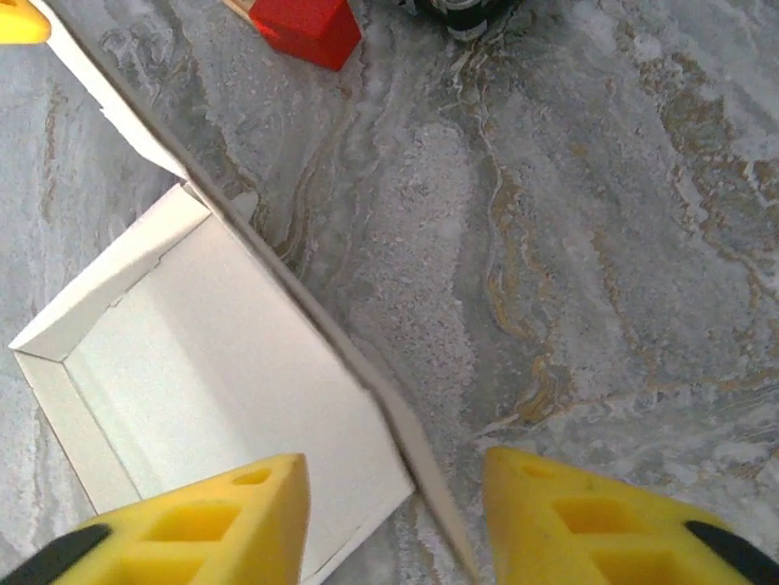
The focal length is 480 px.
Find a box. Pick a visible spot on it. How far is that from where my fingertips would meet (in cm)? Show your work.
Where the fingertips would meet: at (396, 473), depth ≈ 9.3 cm
Box: at (244, 365), depth ≈ 25.0 cm
Ahead = object depth − fingertip depth = 25.0 − 9.3 = 15.7 cm
Right of the fingertips ≈ -7.8 cm
Down from the fingertips ≈ 0.2 cm
Total distance = √(ahead² + right² + down²) = √(15.7² + (-7.8)² + 0.2²) = 17.5 cm
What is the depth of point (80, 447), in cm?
24.9
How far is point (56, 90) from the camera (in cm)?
37.5
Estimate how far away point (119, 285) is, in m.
0.274
